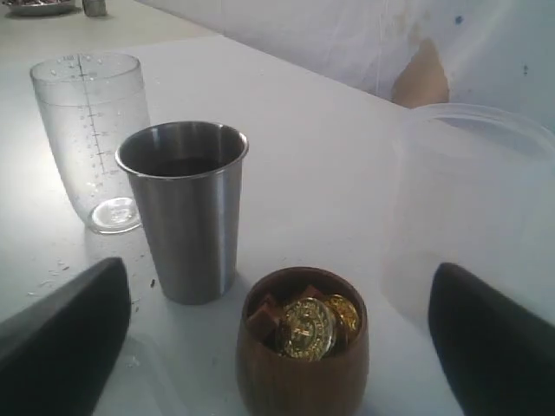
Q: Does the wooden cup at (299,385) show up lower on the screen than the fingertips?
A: yes
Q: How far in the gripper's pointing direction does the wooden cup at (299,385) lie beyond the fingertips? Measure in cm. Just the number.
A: 5.6
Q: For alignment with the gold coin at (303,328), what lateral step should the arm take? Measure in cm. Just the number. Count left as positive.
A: -1.3
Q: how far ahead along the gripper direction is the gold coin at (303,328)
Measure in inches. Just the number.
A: 3.0
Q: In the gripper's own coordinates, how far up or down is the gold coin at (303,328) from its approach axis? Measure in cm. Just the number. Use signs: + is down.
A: 6.6
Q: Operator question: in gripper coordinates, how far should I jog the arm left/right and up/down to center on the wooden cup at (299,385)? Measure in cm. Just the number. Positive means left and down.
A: [-1.0, 8.3]
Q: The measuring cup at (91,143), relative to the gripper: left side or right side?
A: left
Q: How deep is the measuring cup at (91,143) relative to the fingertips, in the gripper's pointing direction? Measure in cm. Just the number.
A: 25.3
